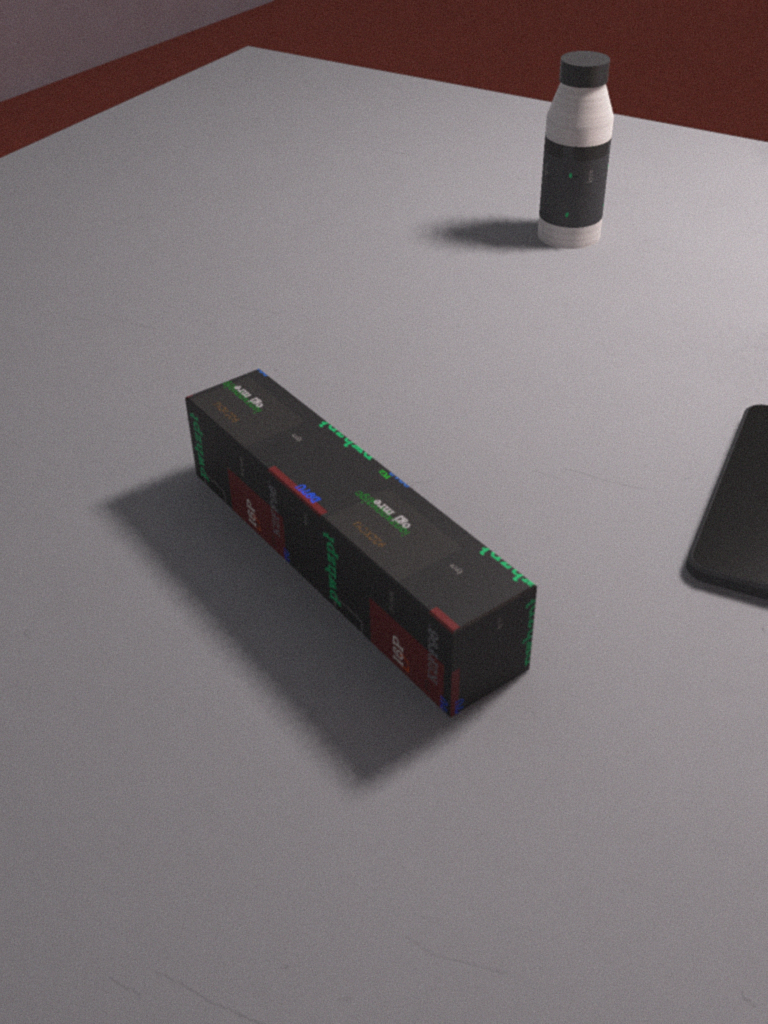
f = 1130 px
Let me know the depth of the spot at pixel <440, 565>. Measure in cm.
43.7
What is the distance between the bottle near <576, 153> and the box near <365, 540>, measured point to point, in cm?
37.6
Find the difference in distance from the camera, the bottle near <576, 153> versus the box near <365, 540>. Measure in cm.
26.1
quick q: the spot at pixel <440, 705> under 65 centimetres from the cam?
Yes
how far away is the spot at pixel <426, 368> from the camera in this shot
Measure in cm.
63.8
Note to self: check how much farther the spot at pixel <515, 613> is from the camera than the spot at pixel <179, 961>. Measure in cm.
6.6
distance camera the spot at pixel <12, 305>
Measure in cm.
70.3
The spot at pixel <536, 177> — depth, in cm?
84.4
